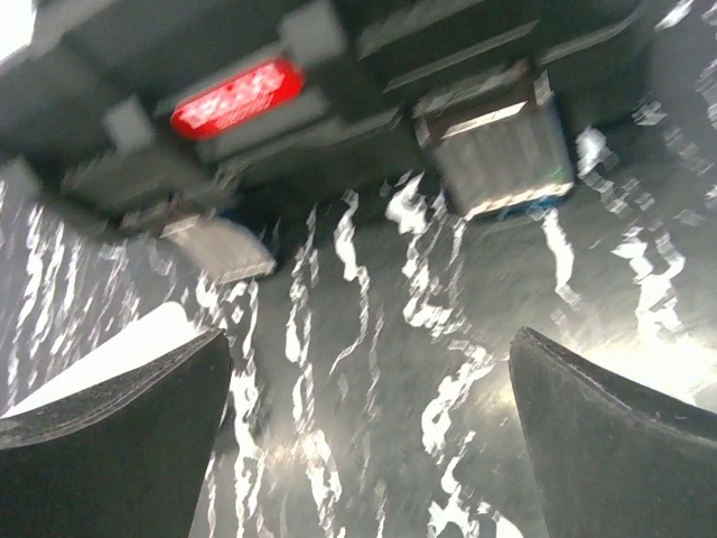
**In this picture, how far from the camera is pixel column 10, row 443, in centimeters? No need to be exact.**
6 cm

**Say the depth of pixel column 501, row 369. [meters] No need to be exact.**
0.29 m

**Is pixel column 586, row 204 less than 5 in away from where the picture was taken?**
No

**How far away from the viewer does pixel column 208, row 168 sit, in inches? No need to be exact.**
12 in

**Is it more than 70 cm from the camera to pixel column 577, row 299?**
No

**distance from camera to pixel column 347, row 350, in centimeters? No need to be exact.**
34 cm

